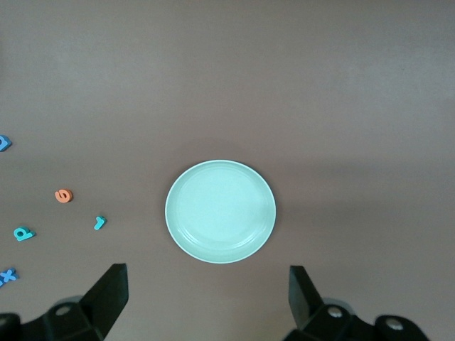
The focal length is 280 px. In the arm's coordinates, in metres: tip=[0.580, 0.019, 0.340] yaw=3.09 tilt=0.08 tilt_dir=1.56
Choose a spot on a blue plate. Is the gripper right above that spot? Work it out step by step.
Blue plate: pixel (220, 202)
Going straight down, the gripper lands at: (220, 168)
Gap right in the picture ≈ -0.001 m
Gap up in the picture ≈ -0.066 m
Picture right, in the arm's axes = (cos(yaw), sin(yaw)) = (cos(3.09), sin(3.09)) = (-0.999, 0.052)
Picture up, in the arm's axes = (-sin(yaw), cos(yaw)) = (-0.052, -0.999)
Move = gap right × picture right + gap up × picture up = -0.001 × (-0.999, 0.052) + (-0.066) × (-0.052, -0.999) = (0.004, 0.066) m
Goal = tip + move = (0.580, 0.019) + (0.004, 0.066) = (0.584, 0.085) m
Distance to move = √(0.004² + 0.066²) = 0.066 m
Lined up (within 0.02 m)? 0.066 ≥ 0.02, so no
